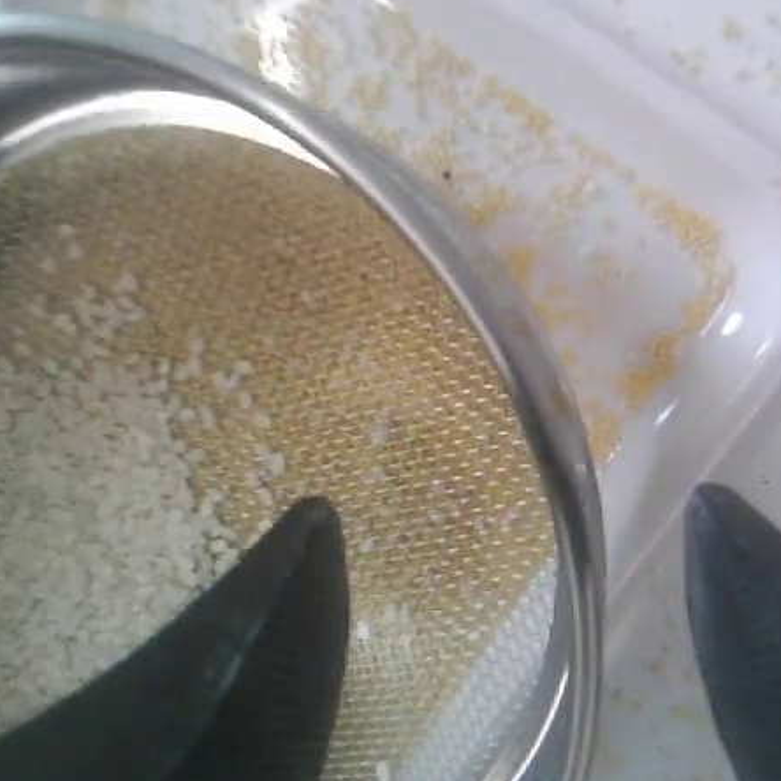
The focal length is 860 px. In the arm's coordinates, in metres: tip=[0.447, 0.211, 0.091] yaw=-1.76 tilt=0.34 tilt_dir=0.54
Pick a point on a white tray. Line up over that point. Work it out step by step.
White tray: at (523, 102)
Spot straight below the gripper: (568, 459)
Error right in the image: about -0.011 m
Error up in the image: about 0.073 m
Image right, in the arm's axes = (cos(yaw), sin(yaw)) = (cos(-1.76), sin(-1.76)) = (-0.188, -0.982)
Image up, in the arm's axes = (-sin(yaw), cos(yaw)) = (0.982, -0.188)
Move = error right * image right + error up * image up = -0.011 * (-0.188, -0.982) + 0.073 * (0.982, -0.188) = (0.074, -0.003) m
New position = tip + move = (0.447, 0.211) + (0.074, -0.003) = (0.521, 0.208) m
Distance to move = sqrt(0.074^2 + (-0.003)^2) = 0.074 m
Lined up before the move (within 0.02 m)? 0.074 >= 0.02, so no
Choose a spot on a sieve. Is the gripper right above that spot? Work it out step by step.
Sieve: at (78, 118)
Spot straight below the gripper: (568, 459)
Error right in the image: about -0.105 m
Error up in the image: about 0.070 m
Image right, in the arm's axes = (cos(yaw), sin(yaw)) = (cos(-1.76), sin(-1.76)) = (-0.188, -0.982)
Image up, in the arm's axes = (-sin(yaw), cos(yaw)) = (0.982, -0.188)
Move = error right * image right + error up * image up = -0.105 * (-0.188, -0.982) + 0.070 * (0.982, -0.188) = (0.088, 0.090) m
New position = tip + move = (0.447, 0.211) + (0.088, 0.090) = (0.535, 0.301) m
Distance to move = sqrt(0.088^2 + 0.090^2) = 0.126 m
Lined up (within 0.02 m)? 0.126 >= 0.02, so no
